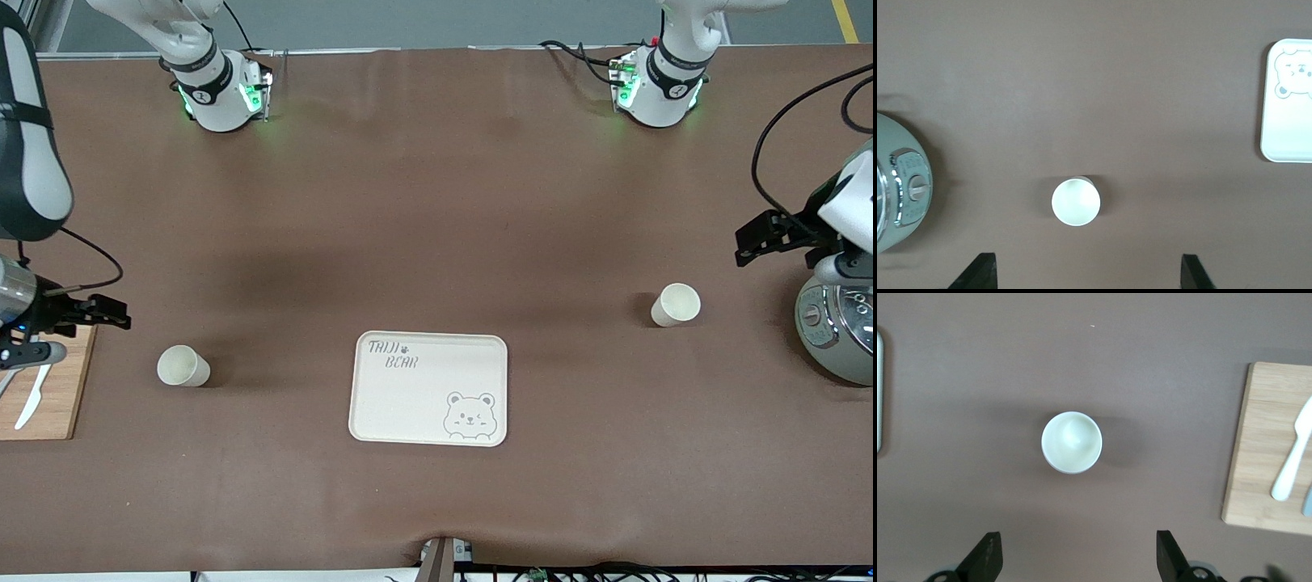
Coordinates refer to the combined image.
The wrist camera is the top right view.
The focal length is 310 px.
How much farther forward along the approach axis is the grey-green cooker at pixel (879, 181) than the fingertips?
0.270 meters along the approach axis.
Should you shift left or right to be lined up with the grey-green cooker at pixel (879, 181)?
I'm going with left.
